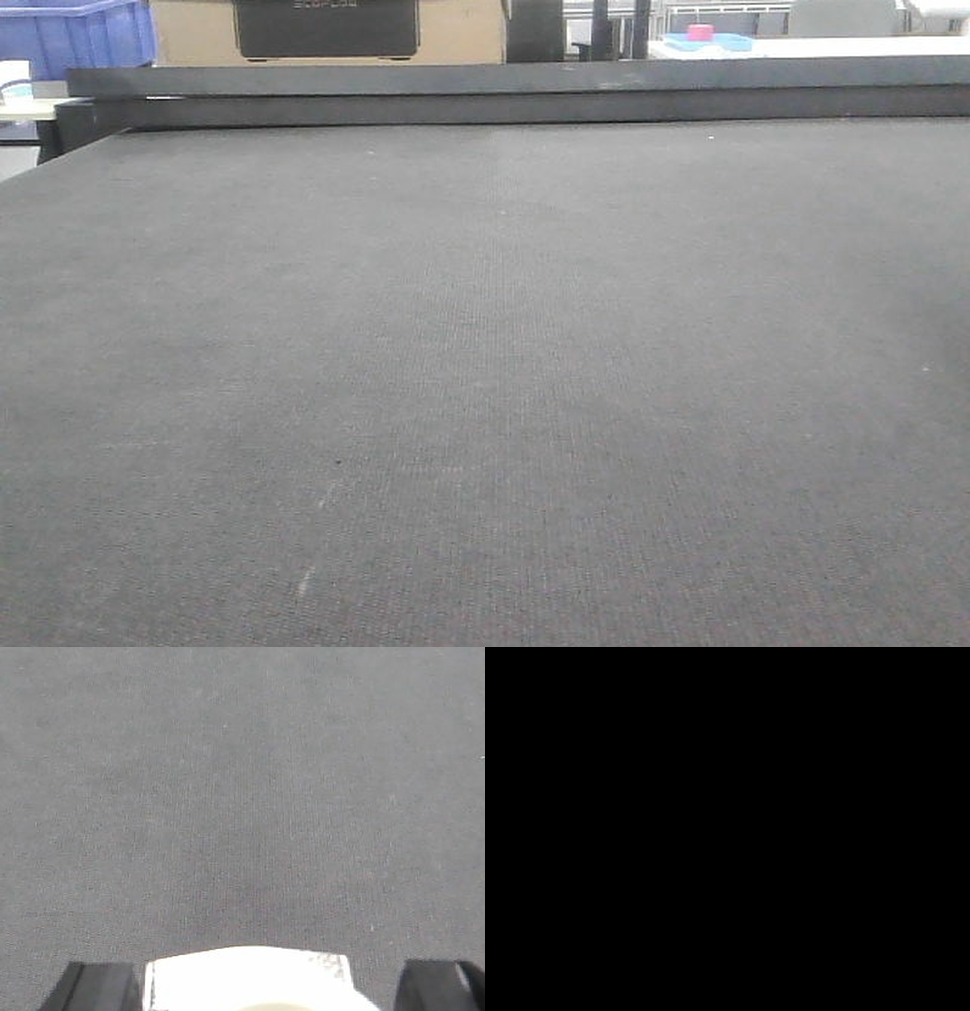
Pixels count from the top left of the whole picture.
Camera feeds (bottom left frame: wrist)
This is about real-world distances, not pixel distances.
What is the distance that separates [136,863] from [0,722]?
20.7 cm

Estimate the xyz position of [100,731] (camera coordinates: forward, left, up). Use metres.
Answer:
(0.545, 0.126, 0.087)

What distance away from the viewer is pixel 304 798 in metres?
0.497

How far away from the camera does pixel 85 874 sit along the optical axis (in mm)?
447

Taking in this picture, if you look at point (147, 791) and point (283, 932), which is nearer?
point (283, 932)

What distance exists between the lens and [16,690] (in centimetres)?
58.5

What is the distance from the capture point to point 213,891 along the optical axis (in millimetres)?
442

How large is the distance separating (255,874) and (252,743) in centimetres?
14.3

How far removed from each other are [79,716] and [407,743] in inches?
11.65

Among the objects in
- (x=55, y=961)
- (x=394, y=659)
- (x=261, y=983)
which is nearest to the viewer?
(x=261, y=983)

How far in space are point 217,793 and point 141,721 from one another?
0.371 ft

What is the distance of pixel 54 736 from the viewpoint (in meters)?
0.542

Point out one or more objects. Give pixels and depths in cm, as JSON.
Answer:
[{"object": "belt", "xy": [268, 752], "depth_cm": 53.1}]

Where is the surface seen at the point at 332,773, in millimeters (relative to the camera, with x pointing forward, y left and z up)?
(513, -76, 48)

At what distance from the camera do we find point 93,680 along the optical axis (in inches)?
23.33

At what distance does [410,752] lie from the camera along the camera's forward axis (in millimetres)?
526

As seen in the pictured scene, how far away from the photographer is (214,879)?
0.448 m

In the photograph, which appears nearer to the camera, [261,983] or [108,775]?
[261,983]
